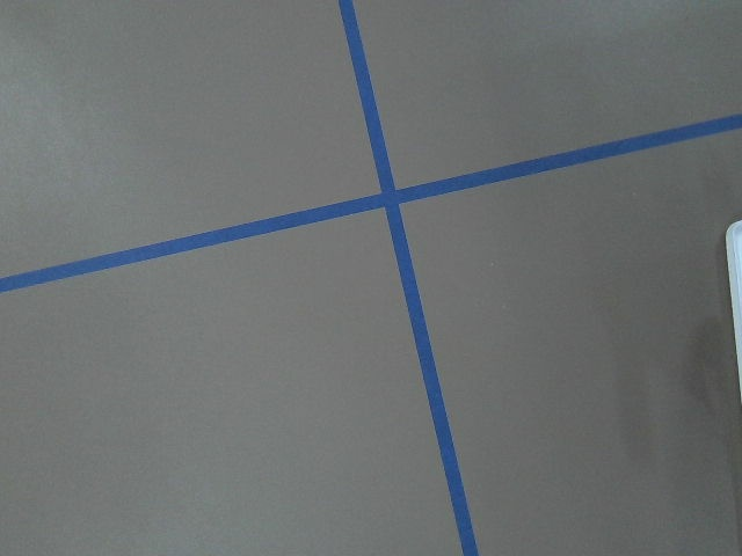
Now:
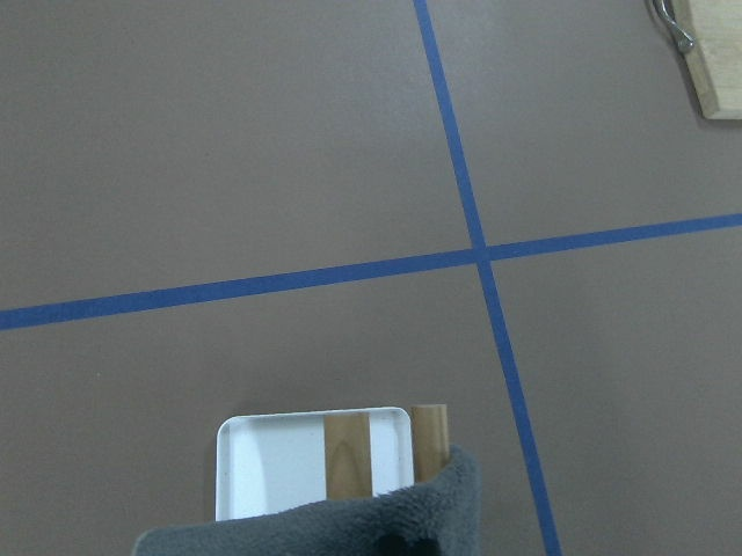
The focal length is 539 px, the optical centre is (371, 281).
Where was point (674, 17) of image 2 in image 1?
out of view
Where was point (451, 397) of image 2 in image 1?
out of view
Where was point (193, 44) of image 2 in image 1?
out of view
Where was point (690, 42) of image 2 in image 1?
out of view
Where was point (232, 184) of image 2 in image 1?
[708, 40]
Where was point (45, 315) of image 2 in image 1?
[590, 155]
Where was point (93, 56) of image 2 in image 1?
out of view
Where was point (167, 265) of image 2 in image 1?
[668, 111]
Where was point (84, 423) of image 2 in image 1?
[627, 229]
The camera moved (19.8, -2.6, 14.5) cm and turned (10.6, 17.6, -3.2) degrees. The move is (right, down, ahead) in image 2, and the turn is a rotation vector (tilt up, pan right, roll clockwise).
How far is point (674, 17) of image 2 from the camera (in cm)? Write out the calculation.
In image 1: out of view, so can't triangulate
Depth ~ 46.1 cm
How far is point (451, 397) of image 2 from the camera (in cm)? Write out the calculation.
In image 1: out of view, so can't triangulate
Depth ~ 32.8 cm
